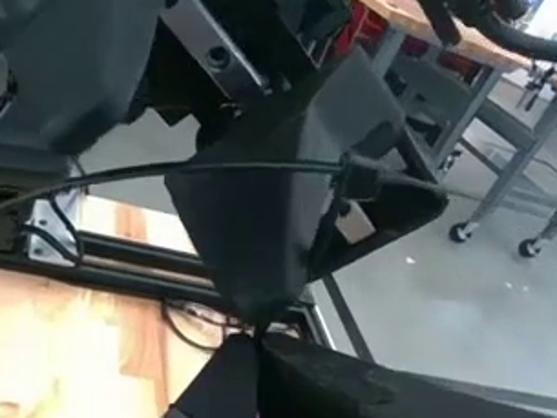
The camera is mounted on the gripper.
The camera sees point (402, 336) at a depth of 245.9 centimeters.
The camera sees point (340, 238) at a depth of 19.4 centimeters.
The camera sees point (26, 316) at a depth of 54.3 centimeters.
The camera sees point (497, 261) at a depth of 356.2 centimeters.
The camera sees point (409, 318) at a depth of 261.5 centimeters.
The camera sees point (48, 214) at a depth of 63.2 centimeters.
